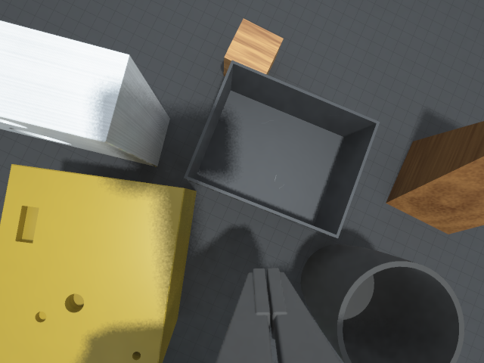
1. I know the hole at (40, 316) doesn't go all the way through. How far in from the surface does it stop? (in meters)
0.003 m.
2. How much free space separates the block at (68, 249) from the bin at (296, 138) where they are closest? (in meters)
0.005 m.
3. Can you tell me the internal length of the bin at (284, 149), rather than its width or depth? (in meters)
0.099 m.
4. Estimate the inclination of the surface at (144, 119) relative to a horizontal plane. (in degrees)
90 degrees.
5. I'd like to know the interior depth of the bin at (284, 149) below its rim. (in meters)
0.046 m.
